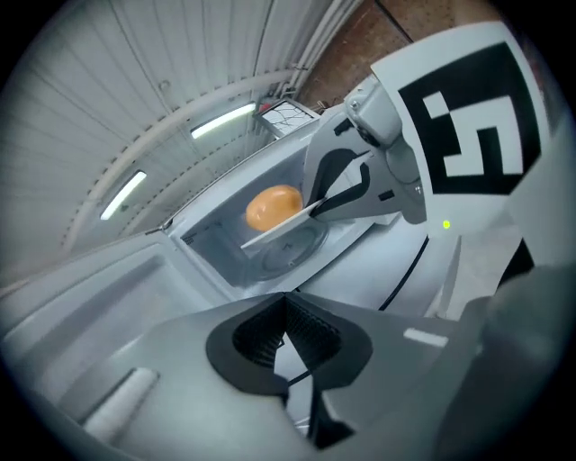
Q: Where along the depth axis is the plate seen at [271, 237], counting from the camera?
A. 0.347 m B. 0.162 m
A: B
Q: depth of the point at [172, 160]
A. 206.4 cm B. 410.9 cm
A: A
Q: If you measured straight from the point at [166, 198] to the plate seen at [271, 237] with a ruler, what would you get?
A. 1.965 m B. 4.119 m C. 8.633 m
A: B
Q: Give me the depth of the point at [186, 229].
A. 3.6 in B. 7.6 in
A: B
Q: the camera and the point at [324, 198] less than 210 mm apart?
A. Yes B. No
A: A
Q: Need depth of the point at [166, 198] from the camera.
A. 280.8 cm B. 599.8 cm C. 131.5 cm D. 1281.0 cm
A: A
